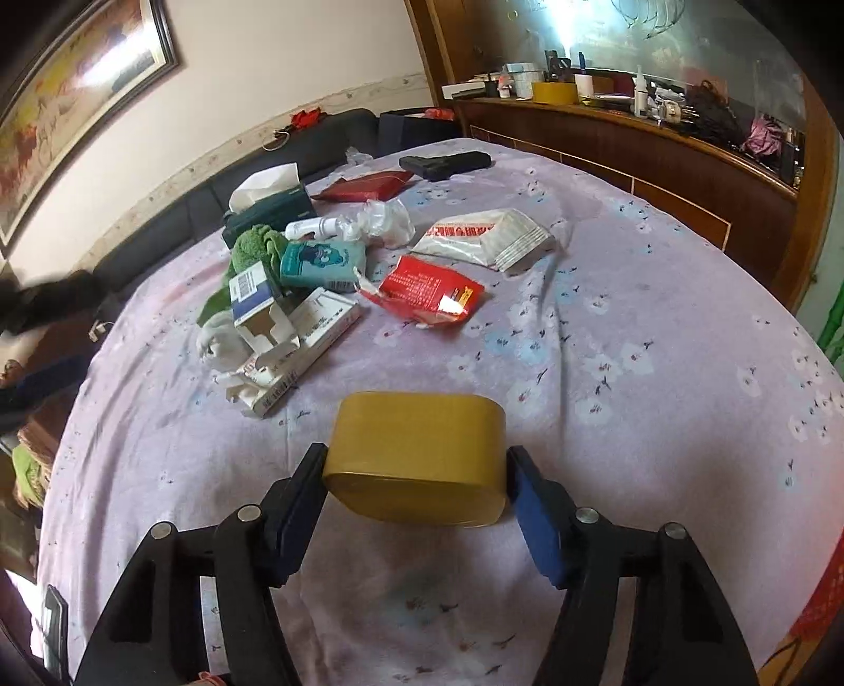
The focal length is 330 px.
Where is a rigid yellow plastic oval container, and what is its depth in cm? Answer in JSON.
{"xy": [409, 458], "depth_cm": 9.7}
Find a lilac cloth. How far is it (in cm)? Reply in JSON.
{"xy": [649, 374], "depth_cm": 15.5}
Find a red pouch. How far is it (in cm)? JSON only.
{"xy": [423, 291], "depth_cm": 23.0}
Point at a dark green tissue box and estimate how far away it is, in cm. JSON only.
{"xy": [283, 208], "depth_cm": 40.3}
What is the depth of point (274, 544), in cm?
6.8
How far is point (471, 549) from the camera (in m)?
0.123
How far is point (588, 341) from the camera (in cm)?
18.2
